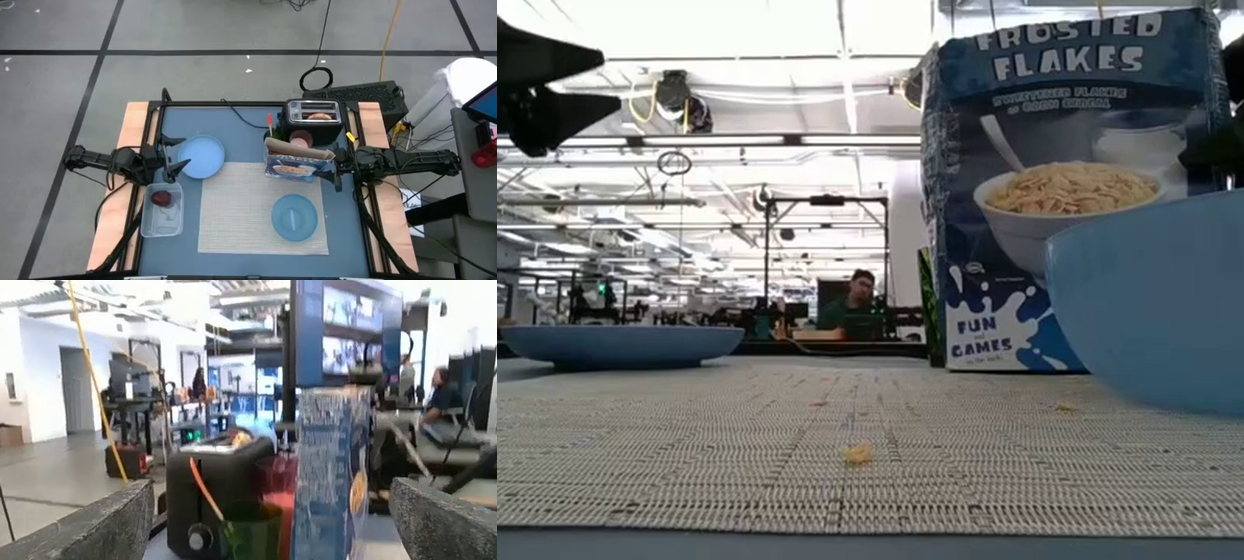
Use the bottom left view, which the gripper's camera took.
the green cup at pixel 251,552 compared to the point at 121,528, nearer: The point at 121,528.
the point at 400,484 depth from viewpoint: 10 centimeters.
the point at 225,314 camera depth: 524 centimeters.
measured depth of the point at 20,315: 542 centimeters.
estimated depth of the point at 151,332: 520 centimeters.
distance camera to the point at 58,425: 580 centimeters.
